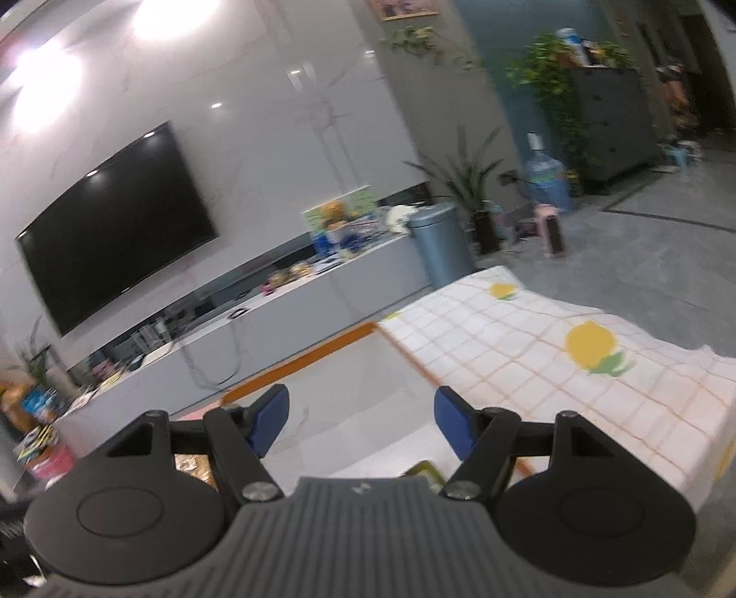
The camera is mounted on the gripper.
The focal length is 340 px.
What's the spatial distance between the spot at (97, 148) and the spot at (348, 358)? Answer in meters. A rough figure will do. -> Looks like 1.86 meters.
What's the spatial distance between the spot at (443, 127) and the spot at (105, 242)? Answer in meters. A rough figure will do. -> Looks like 1.94 meters.
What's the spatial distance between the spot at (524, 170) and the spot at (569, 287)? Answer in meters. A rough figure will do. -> Looks like 1.14 meters.
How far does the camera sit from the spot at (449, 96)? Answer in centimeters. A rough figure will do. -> I'd estimate 171 centimeters.
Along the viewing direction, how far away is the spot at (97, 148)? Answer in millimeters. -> Approximately 1256 millimeters.
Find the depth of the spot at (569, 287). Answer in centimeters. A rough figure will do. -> Estimated at 117 centimeters.
